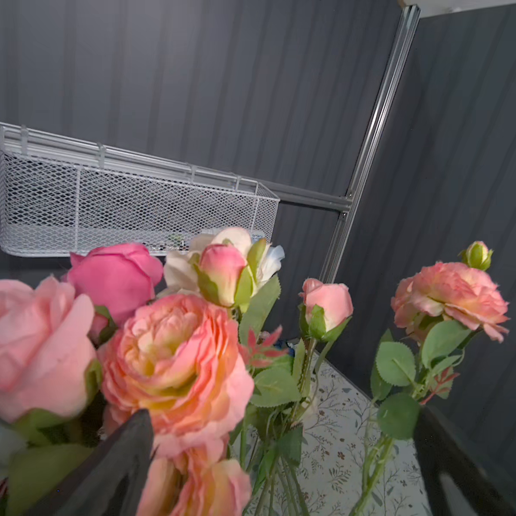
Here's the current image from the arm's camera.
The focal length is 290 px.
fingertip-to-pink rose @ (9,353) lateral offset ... left: 10cm
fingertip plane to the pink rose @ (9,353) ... 2cm
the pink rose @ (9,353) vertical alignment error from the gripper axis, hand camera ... up: 1cm
